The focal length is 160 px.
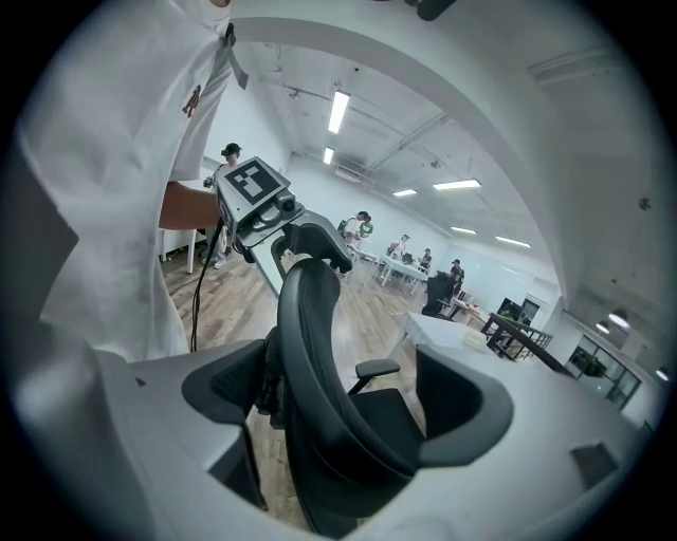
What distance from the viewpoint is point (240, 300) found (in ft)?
5.453

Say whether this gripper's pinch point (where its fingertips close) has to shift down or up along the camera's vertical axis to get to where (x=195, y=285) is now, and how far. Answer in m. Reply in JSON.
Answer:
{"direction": "down", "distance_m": 0.170}

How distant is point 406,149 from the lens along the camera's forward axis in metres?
3.334

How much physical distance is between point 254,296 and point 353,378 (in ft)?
4.864

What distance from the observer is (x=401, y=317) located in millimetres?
1229

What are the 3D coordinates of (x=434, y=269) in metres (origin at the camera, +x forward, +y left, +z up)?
(6.423, -4.190, -0.141)

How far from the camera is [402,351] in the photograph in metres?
1.890

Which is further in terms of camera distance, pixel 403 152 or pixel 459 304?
pixel 403 152

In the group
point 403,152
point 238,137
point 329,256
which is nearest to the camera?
point 329,256

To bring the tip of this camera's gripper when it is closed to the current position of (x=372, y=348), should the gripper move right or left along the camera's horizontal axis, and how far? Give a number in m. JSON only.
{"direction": "right", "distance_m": 0.412}

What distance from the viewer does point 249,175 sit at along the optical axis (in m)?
0.200

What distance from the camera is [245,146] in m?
2.470

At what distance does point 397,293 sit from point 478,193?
3707 millimetres

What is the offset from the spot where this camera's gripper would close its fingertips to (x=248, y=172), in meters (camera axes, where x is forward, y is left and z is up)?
(0.094, 0.131, 0.195)

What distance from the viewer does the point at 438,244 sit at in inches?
245.26

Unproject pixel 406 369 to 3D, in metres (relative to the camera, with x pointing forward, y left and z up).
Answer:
(1.594, -0.789, -1.204)

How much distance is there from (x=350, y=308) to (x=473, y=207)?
567.6cm

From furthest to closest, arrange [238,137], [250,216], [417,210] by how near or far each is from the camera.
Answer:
[417,210]
[238,137]
[250,216]

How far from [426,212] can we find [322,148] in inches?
185.84

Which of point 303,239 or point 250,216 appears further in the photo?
point 303,239

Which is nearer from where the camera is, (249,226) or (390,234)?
(249,226)

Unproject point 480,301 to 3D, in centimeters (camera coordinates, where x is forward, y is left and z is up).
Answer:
(465.0, -520.1, -128.7)

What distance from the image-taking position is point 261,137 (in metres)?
2.824

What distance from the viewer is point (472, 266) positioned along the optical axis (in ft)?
17.523

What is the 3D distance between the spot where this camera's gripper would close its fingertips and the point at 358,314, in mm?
2458

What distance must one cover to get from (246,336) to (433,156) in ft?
16.330

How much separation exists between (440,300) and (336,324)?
1.613m
